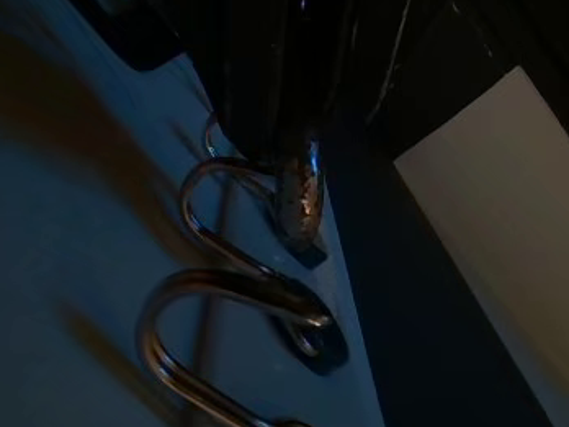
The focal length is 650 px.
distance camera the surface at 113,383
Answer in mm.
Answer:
75 millimeters or so.
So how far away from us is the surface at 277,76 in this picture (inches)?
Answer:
The depth is 3 inches.
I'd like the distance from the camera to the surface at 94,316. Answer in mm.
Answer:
Somewhere near 79 millimeters.
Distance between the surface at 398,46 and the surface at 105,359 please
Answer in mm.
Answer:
Approximately 51 millimeters.
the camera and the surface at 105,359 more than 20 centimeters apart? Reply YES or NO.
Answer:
NO
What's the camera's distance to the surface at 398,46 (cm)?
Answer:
The depth is 8 centimeters.
